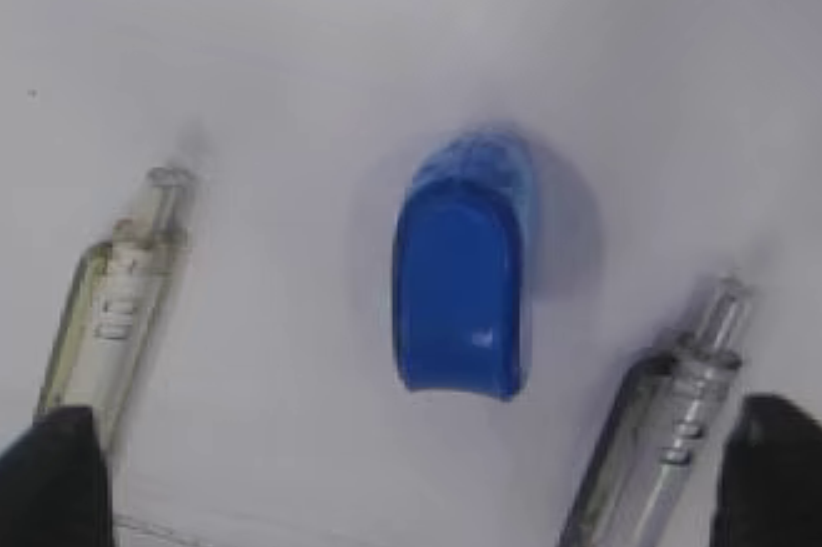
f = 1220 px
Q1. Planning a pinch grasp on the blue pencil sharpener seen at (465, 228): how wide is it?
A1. 1.9 centimetres

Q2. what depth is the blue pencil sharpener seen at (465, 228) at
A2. 17.1 centimetres

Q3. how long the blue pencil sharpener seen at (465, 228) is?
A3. 4.1 centimetres

